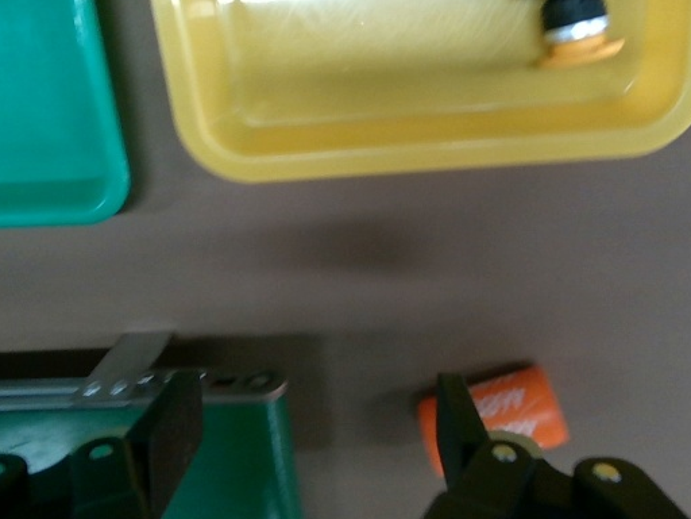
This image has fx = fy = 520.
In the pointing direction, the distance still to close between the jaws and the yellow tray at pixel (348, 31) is 12.6 centimetres.
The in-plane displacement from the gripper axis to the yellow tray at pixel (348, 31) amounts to 0.8 centimetres right and 13.7 centimetres up.
